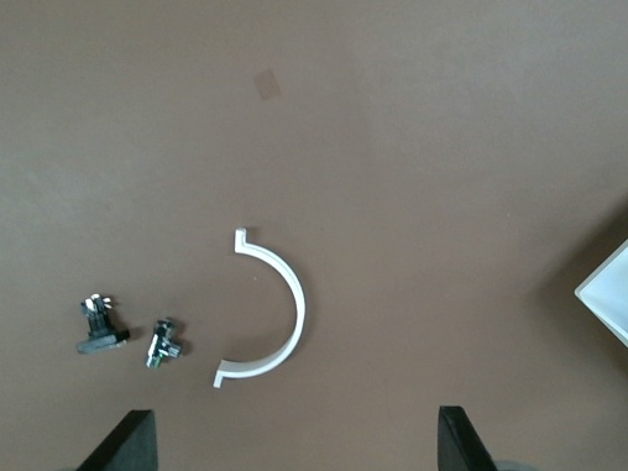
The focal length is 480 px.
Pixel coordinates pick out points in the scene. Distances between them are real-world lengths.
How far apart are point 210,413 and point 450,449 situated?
53.3 centimetres

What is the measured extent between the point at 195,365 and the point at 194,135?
281mm

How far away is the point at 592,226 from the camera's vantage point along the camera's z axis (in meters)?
0.549

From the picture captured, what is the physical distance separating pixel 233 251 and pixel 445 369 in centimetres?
29.7

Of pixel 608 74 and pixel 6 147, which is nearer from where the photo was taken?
pixel 608 74

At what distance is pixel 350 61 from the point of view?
0.536 m

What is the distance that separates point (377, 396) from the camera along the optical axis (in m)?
0.594

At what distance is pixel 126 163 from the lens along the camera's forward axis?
1.862ft

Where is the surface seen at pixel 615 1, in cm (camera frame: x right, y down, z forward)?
(33.0, -25.6, 51.1)

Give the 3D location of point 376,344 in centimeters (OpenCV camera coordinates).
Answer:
(7.7, 13.3, 58.4)

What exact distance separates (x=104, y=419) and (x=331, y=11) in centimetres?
57.0

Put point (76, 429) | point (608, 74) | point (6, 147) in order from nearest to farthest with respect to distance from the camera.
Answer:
point (608, 74), point (6, 147), point (76, 429)

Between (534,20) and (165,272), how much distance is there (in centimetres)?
51.4

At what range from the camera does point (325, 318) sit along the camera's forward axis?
1.911 feet

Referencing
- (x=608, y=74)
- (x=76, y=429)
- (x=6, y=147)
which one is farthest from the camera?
(x=76, y=429)

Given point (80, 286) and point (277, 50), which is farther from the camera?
point (80, 286)

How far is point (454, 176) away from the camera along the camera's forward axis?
1.801 ft

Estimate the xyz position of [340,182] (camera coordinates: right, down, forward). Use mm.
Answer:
(31, -62, 557)

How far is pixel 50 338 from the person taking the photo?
605 mm

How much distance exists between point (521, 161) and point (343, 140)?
0.676ft

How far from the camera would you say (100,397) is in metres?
0.613

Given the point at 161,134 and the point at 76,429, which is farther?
the point at 76,429

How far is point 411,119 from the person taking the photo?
542 mm
